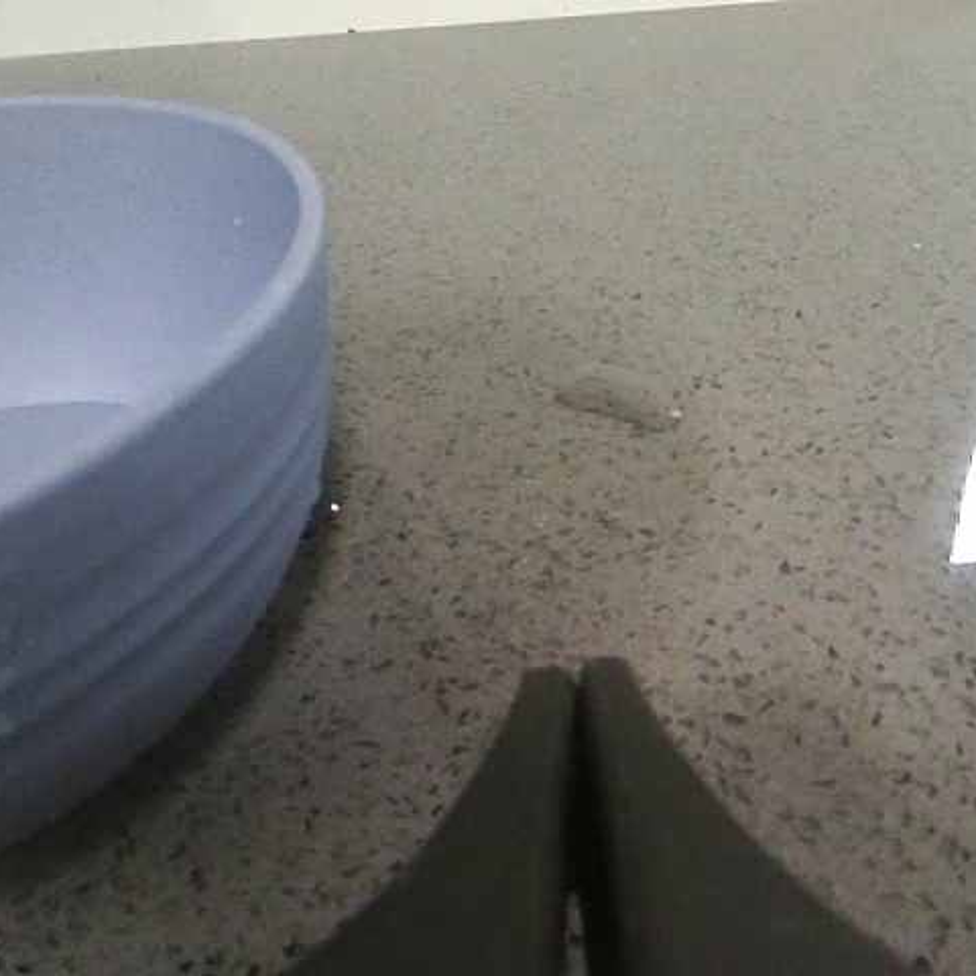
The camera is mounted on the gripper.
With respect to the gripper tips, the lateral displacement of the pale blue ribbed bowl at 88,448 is 4.8 centimeters left.
